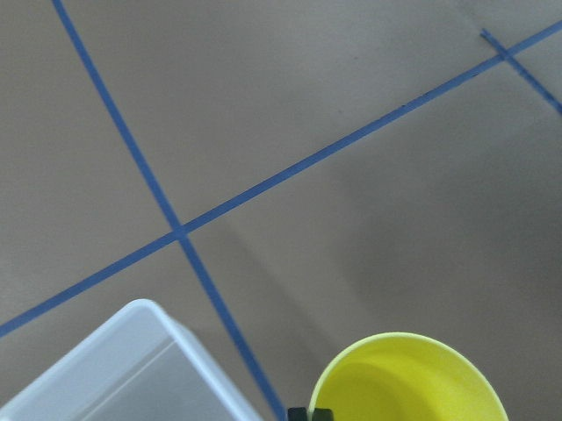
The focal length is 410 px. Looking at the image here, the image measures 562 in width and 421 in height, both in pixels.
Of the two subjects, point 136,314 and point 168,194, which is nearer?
point 136,314

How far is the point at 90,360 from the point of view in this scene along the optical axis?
290 mm

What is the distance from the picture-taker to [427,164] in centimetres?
40.5

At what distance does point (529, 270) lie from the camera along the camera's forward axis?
36.7 cm

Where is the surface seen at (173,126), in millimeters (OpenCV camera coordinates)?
(-113, -90, 428)

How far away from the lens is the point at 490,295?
361 mm

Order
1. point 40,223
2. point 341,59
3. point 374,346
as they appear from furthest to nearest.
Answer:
point 341,59 → point 40,223 → point 374,346

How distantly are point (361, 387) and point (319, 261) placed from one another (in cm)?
15.5

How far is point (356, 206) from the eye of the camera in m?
0.392

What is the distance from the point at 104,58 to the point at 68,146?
4.45 inches

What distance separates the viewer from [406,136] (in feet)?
1.365

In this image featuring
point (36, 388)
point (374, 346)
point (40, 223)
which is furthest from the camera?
point (40, 223)

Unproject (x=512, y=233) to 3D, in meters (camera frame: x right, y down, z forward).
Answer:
(0.214, 0.019, 0.379)

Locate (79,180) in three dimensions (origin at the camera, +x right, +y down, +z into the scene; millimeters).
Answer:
(-203, -33, 411)

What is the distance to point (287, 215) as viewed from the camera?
0.391 metres

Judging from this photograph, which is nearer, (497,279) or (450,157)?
(497,279)

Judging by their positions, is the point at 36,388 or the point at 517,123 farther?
the point at 517,123

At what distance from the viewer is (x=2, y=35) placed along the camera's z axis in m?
0.475

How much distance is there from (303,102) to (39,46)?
313 mm

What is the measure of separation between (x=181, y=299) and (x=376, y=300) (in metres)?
0.174

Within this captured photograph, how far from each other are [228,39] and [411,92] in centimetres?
21.2

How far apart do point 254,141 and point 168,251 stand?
139 millimetres

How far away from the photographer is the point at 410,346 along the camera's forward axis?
0.205 metres
